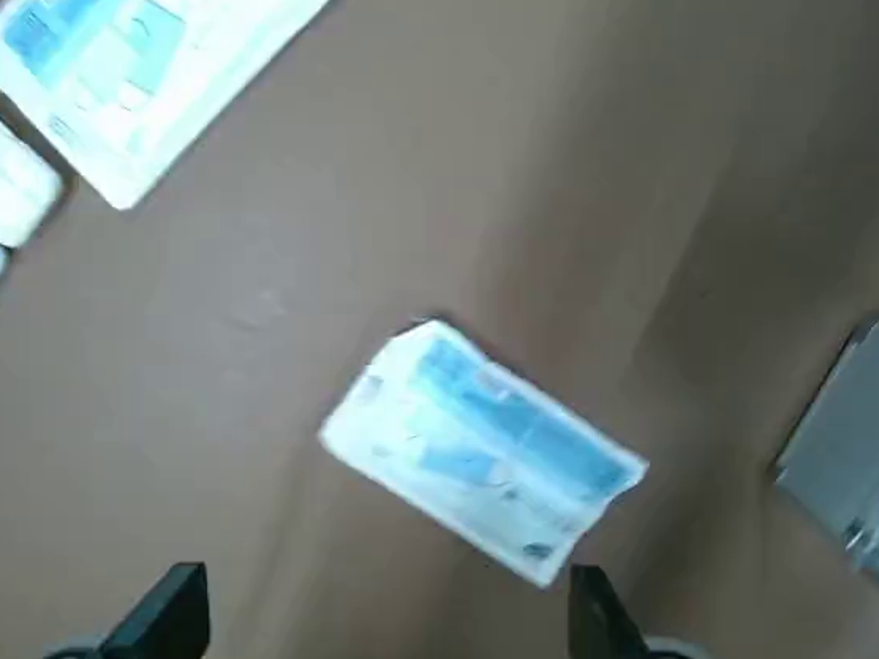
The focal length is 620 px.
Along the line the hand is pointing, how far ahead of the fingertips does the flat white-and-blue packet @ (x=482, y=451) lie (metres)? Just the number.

0.349

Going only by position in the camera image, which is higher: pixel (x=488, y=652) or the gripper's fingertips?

the gripper's fingertips

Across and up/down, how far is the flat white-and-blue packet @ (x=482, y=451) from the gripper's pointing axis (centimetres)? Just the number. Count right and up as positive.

[5.0, -5.8]

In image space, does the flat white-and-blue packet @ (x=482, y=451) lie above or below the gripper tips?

above

